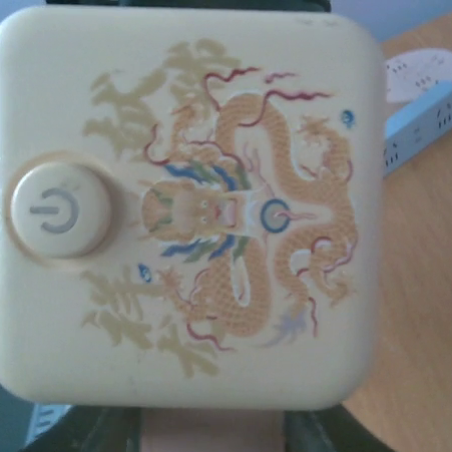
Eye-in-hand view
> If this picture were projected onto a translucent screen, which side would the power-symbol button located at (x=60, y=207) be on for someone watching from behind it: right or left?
right
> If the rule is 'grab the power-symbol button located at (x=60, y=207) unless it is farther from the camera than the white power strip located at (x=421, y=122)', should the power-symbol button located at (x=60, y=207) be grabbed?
yes
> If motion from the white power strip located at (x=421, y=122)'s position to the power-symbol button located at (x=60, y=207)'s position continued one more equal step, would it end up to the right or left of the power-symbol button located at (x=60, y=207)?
left
